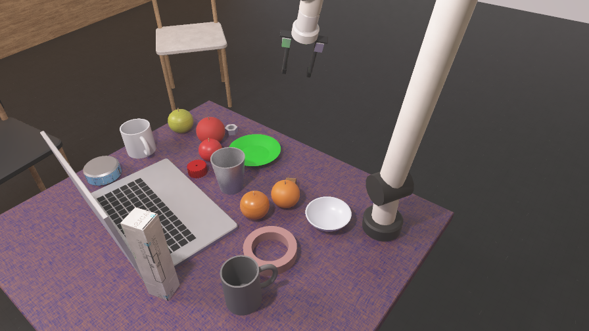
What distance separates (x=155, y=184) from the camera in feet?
3.305

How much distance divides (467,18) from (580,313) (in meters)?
1.642

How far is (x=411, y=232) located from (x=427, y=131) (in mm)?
1880

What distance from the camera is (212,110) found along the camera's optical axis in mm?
1295

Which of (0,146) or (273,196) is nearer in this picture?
(273,196)

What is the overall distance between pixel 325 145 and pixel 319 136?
0.095 m

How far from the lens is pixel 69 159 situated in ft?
7.988

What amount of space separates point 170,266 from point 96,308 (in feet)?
0.534

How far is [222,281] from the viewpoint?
27.78 inches

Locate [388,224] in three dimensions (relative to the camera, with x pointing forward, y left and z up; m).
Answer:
(0.870, -0.200, -0.125)

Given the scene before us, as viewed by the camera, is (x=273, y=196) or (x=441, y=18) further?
(x=273, y=196)

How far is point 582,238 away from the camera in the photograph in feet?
6.388

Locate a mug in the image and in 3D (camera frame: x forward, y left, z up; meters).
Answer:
(241, 276), at (0.781, 0.101, -0.211)

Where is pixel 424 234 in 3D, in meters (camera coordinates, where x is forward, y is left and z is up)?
(0.895, -0.284, -0.151)

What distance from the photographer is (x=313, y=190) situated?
100.7cm

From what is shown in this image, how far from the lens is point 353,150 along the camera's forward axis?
8.174 ft

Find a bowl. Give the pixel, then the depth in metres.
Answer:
[328,213], 0.939 metres

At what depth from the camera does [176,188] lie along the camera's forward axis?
998 mm

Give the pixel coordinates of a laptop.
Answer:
(160, 196)

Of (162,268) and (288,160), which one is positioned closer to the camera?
(162,268)
